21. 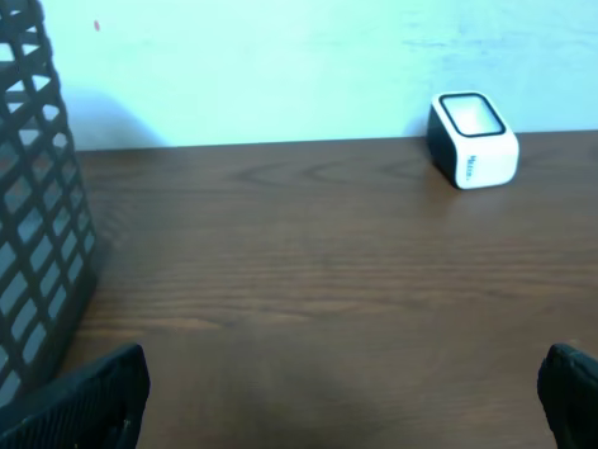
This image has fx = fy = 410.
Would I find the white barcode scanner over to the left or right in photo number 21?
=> right
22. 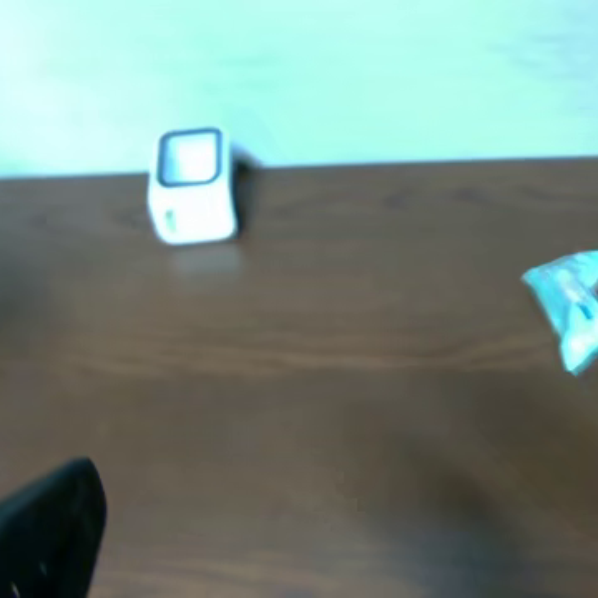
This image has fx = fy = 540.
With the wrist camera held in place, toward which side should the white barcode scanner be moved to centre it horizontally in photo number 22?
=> right
